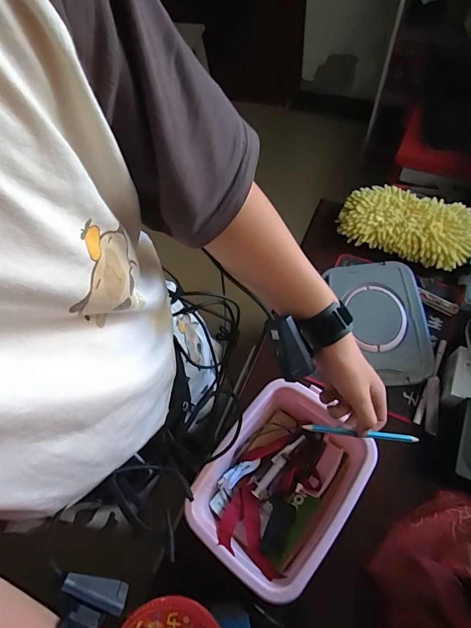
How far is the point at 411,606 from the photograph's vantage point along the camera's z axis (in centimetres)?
48.5

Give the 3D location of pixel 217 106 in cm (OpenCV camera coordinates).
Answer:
(-1.3, -15.7, 28.0)

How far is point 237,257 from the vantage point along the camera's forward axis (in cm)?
39.6

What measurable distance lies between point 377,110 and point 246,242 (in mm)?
1716

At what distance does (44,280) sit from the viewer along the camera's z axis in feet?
0.683

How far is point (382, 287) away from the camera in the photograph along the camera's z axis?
719 millimetres

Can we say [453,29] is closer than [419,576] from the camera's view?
No

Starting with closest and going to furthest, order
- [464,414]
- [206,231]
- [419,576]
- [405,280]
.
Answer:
[206,231] → [419,576] → [464,414] → [405,280]

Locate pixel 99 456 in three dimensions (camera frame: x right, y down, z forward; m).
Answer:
(-0.123, 0.128, 0.336)

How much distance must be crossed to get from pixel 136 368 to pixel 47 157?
218 millimetres

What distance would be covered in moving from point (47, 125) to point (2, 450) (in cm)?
19.7

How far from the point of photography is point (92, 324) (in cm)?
30.6

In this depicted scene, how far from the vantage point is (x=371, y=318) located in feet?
2.300

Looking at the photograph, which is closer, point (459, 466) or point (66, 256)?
point (66, 256)

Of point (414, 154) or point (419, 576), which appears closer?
point (419, 576)

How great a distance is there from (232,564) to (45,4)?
0.549 meters

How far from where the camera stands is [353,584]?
0.655m

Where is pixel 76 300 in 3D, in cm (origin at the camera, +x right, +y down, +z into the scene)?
(-10.3, -0.9, 24.0)

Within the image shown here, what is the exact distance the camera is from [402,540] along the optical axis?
0.536 metres

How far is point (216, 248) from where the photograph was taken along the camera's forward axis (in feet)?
1.302

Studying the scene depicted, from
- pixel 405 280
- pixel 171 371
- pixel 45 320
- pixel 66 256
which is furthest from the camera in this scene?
pixel 405 280

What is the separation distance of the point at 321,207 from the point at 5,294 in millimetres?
803

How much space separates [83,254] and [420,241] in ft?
2.228
